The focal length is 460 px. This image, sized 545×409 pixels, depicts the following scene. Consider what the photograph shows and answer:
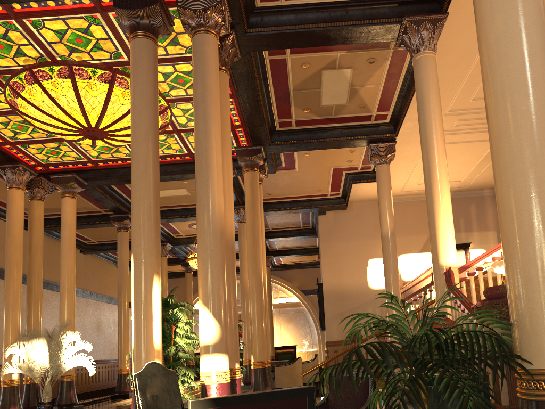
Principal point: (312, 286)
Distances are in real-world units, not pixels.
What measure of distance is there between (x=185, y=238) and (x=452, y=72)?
13.4 metres

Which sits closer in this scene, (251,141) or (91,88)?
(91,88)

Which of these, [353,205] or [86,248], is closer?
[353,205]

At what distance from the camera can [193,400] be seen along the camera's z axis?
203 centimetres

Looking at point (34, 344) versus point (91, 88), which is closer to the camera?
point (91, 88)

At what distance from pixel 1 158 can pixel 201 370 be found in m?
8.91

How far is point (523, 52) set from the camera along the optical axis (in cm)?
234

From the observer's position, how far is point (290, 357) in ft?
79.8

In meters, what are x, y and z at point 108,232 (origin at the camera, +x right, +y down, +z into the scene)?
(-7.86, -2.13, 18.11)

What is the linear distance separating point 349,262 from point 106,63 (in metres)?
10.5

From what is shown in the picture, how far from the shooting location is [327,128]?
10.8m

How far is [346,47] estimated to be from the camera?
7.97m

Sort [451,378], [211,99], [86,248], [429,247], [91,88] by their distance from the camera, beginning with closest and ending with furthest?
[451,378], [211,99], [91,88], [429,247], [86,248]

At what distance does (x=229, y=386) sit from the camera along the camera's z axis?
18.5 ft

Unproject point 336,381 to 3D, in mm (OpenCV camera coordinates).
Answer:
(133, 437, 2153)

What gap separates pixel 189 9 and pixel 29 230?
8054 millimetres

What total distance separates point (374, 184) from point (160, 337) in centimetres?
1104

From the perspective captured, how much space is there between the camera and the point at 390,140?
1104cm

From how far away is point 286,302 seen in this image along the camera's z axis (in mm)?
27593

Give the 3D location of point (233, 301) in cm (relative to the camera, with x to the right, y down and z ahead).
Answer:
(-106, 20, 652)

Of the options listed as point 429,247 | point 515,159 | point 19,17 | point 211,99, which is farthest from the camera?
point 429,247

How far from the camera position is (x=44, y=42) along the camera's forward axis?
729 cm

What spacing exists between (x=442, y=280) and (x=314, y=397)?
460 centimetres
